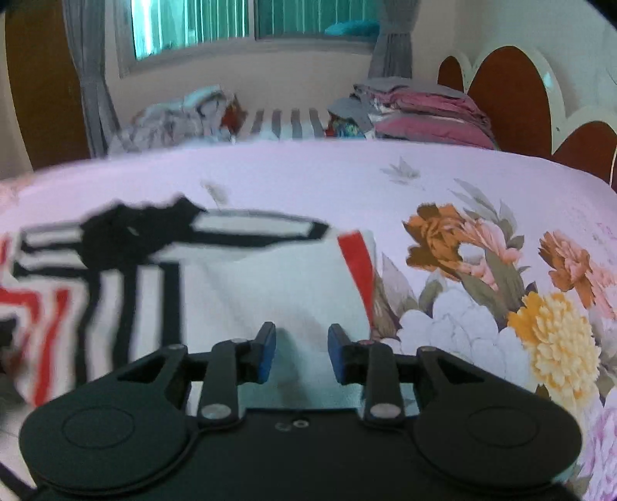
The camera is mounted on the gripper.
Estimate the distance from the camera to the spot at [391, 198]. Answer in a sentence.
The spot at [391, 198] has a depth from the camera of 29.7 cm.
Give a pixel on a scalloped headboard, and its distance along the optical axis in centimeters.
[513, 97], 77.7 cm
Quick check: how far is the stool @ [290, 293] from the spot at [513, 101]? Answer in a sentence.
I can't see the stool here.
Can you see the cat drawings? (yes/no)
No
